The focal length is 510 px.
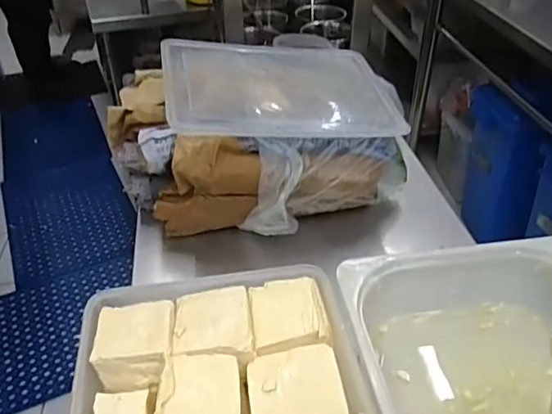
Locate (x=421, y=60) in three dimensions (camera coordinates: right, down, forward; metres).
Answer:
(0.649, -0.656, 2.285)

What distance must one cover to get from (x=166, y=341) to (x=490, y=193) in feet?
5.392

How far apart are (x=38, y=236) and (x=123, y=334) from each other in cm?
180.7

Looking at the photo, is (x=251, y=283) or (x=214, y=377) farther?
(x=251, y=283)

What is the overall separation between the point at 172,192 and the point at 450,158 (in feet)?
6.265

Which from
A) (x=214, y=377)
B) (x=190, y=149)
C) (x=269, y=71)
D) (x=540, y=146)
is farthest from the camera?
(x=540, y=146)

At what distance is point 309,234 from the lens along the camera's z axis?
2.605 feet

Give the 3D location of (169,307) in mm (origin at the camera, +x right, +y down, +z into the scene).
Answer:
(-110, 104, 531)

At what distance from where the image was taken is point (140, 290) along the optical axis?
547 millimetres

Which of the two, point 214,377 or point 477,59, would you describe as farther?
point 477,59

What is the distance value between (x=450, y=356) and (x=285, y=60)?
55.3 centimetres

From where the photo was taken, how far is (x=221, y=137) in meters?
0.709

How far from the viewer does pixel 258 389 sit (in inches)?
18.19

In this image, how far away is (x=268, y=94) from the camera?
78.7 cm

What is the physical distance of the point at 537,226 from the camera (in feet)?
5.470

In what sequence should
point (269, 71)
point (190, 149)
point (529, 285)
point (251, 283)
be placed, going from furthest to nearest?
point (269, 71) > point (190, 149) > point (529, 285) > point (251, 283)

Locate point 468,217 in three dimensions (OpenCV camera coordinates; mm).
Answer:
(779, 41, 2068)

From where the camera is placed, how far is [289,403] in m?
0.451

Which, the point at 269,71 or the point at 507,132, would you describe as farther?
the point at 507,132

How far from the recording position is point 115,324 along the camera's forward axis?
51.9cm

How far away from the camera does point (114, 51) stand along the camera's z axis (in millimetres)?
1690

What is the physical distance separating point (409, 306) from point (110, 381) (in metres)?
0.350

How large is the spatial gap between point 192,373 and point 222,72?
1.655ft
